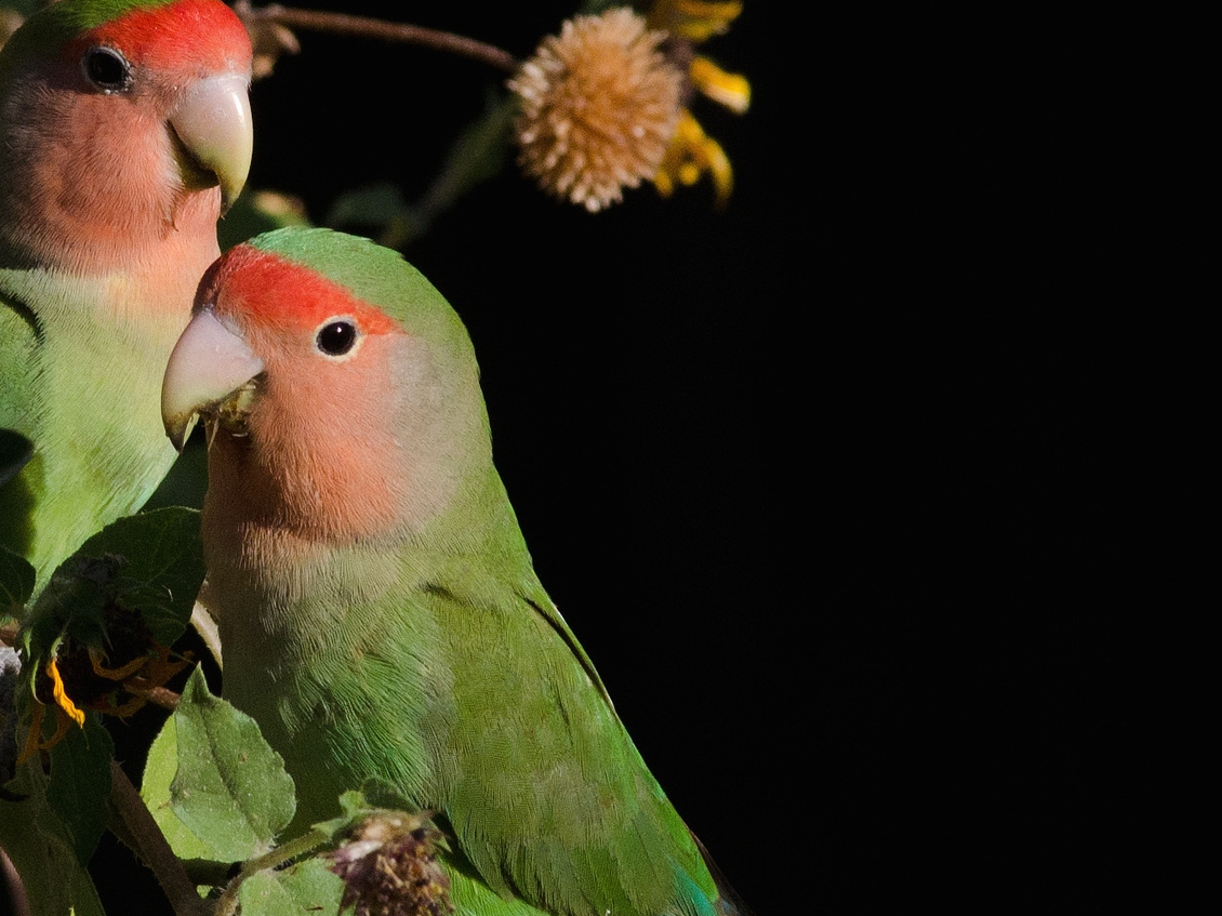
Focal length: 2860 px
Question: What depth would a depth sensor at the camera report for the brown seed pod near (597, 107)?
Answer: About 37.4 cm.

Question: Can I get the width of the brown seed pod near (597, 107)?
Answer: 2.2 cm, roughly.

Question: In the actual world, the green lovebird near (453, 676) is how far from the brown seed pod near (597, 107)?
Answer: Roughly 7.8 cm.

